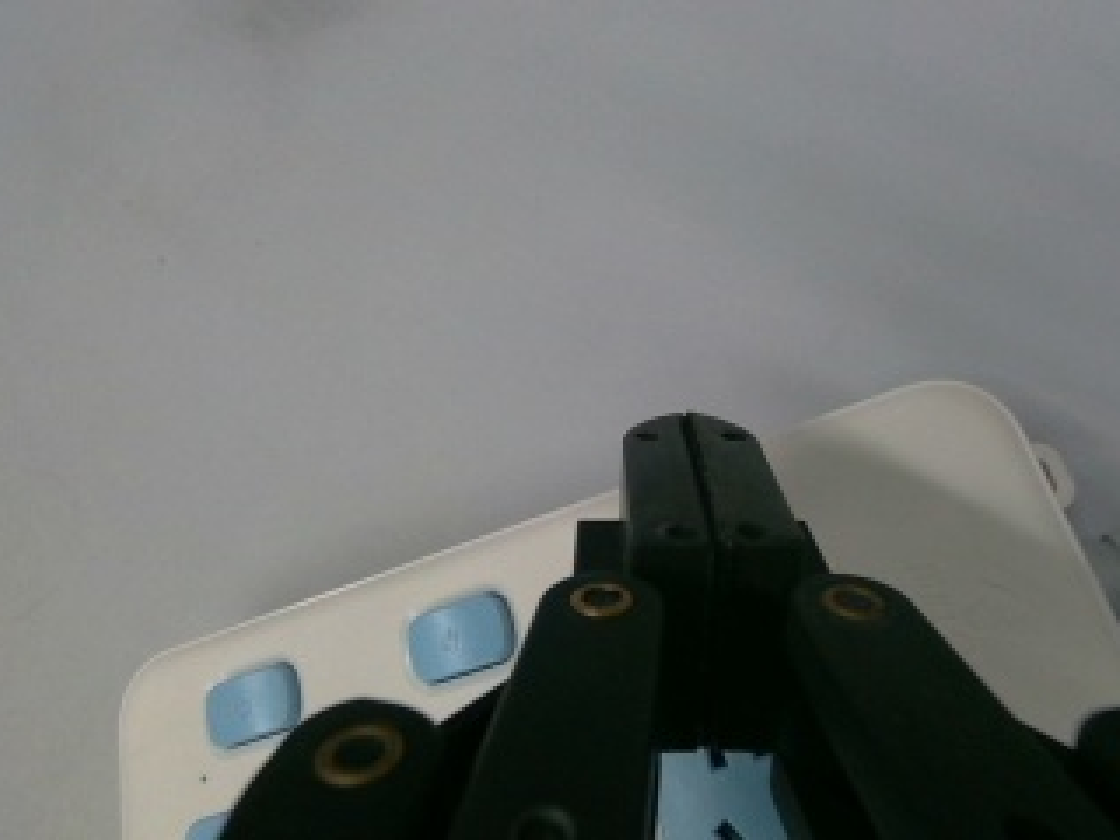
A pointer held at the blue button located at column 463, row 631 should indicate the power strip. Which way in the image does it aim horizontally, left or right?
right
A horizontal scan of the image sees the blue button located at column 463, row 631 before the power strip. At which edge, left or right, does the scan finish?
right
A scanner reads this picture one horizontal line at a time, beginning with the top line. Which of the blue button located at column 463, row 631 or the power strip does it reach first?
the power strip
